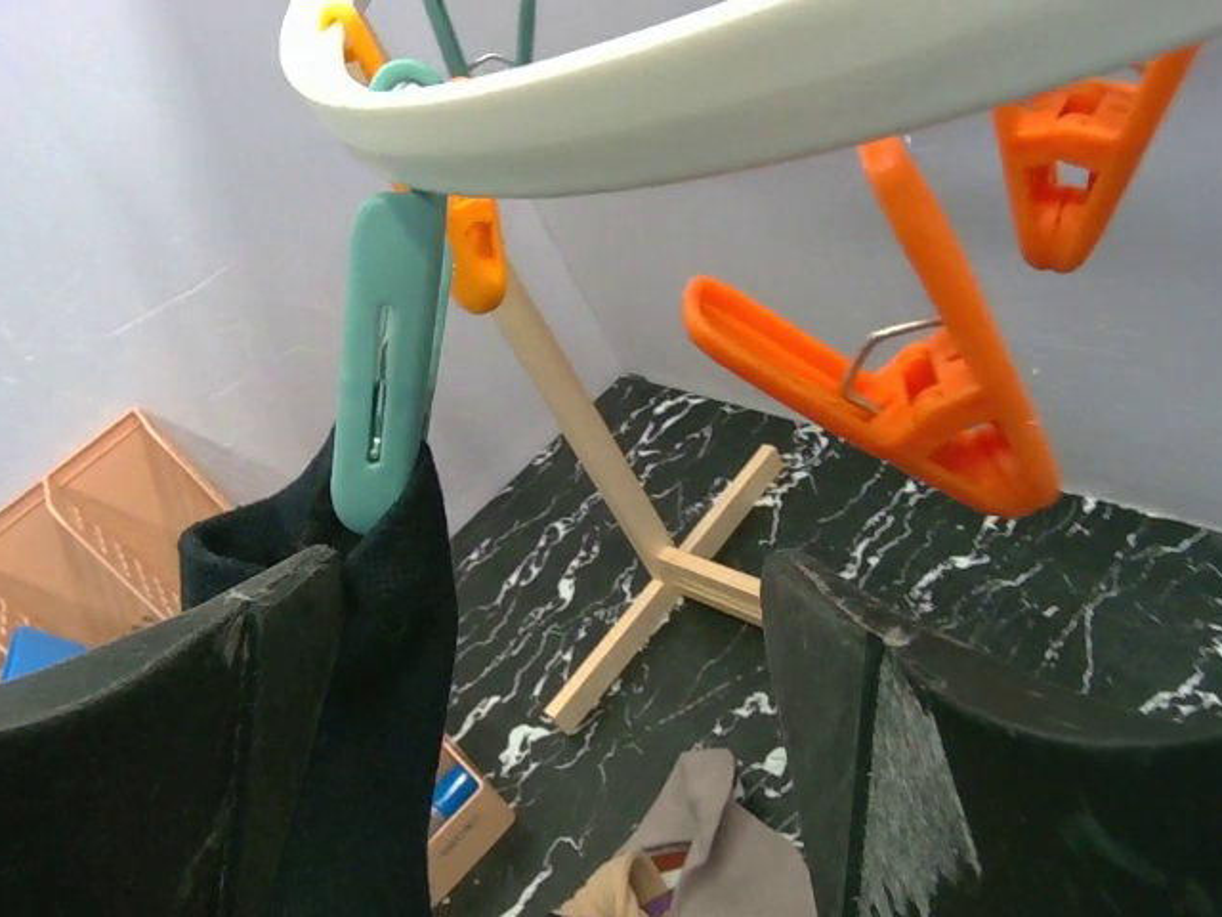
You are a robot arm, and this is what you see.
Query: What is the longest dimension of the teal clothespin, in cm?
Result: 5.3 cm
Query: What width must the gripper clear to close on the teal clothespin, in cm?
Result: 1.5 cm
